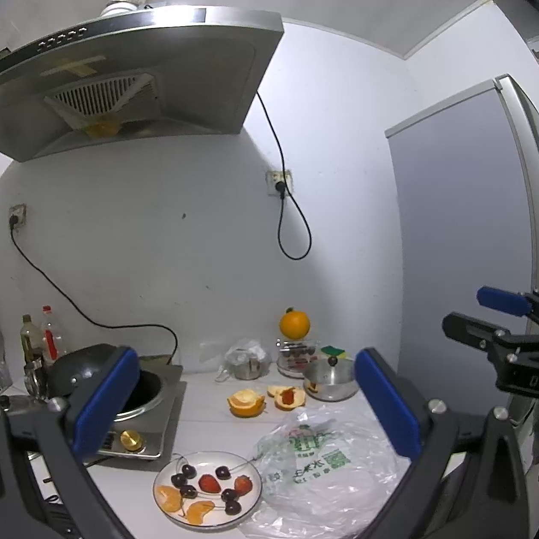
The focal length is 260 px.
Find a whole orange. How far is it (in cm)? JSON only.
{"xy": [294, 325], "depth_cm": 76.1}
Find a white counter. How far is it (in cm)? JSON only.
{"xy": [204, 411], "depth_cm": 62.5}
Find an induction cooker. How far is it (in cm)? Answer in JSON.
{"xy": [144, 432], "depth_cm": 41.9}
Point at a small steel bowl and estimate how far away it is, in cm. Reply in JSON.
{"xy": [332, 379], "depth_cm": 62.8}
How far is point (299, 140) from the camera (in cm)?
88.1
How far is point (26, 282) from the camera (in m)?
0.730
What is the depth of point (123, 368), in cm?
9.7
